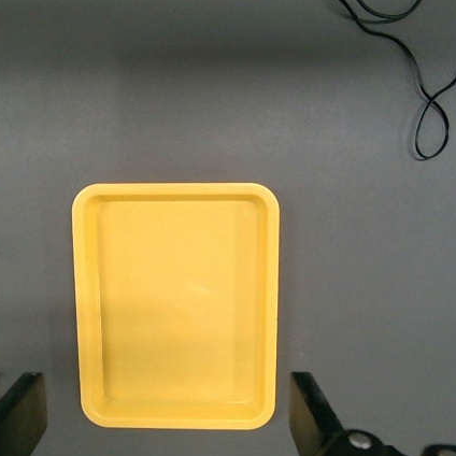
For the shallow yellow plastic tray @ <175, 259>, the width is 264 millimeters.
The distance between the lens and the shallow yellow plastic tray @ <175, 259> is 565 millimeters.
